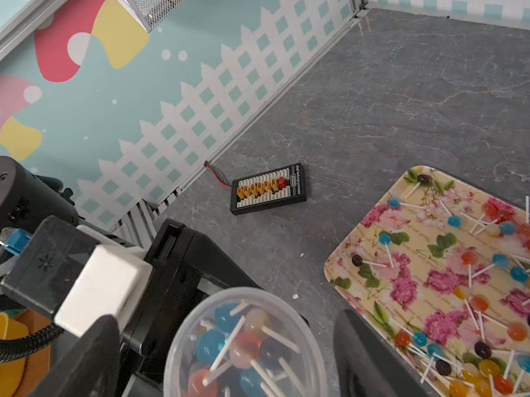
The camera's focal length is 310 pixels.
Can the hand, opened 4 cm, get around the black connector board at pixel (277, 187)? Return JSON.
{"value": false}
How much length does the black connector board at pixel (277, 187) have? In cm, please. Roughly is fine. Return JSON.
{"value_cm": 14}
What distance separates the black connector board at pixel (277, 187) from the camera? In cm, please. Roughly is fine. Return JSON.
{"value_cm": 56}
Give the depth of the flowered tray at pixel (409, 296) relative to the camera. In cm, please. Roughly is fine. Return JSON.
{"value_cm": 38}
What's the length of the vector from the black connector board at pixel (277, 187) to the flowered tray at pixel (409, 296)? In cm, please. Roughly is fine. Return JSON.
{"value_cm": 25}
